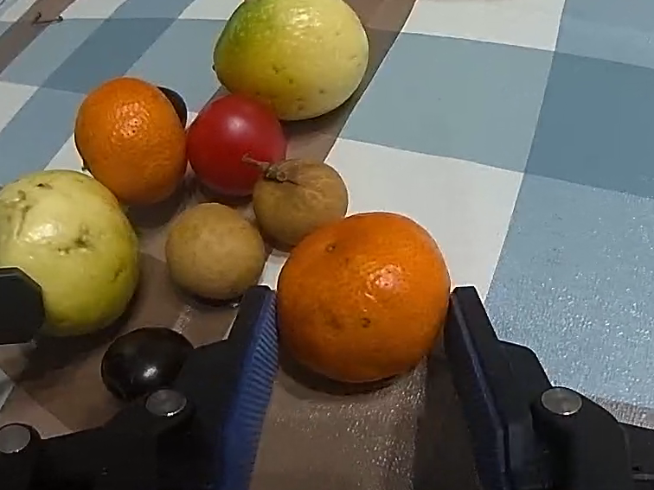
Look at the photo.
> Please check if the small mandarin's width goes beyond 0.07 m.
No.
> how far between the red tomato at column 237, row 146 and the small mandarin at column 364, row 297
0.072 m.
> As seen in the photo, which lies farther from the camera: the red tomato or the small mandarin?
The red tomato.
